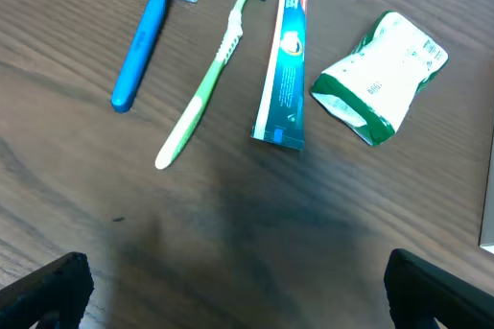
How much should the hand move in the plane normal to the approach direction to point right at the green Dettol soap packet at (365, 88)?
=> To line the gripper up with the green Dettol soap packet at (365, 88) in its own frame, it should move 8.1 cm to the right and 2.8 cm up.
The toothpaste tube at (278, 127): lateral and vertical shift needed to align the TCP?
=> Move 3.0 cm to the right and 0.4 cm up to align with the toothpaste tube at (278, 127).
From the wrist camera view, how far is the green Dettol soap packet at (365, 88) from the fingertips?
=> 14.1 cm, roughly.
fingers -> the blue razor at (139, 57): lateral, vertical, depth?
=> 5.6 cm to the left, 4.3 cm up and 13.1 cm forward.
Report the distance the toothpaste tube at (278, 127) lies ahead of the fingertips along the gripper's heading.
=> 10.9 cm or so.
